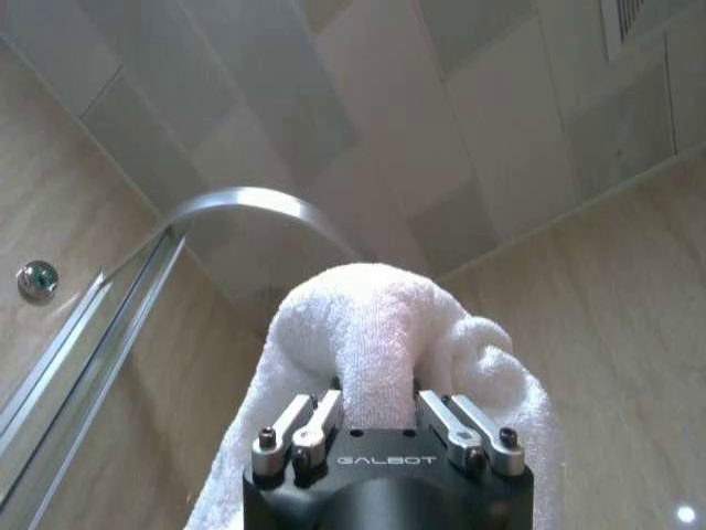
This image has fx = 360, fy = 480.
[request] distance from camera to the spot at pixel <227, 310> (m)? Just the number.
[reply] 1.69
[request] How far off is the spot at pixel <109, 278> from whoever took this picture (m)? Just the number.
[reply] 1.24
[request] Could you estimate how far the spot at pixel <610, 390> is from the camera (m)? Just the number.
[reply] 1.02
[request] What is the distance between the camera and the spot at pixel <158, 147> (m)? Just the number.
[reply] 1.41
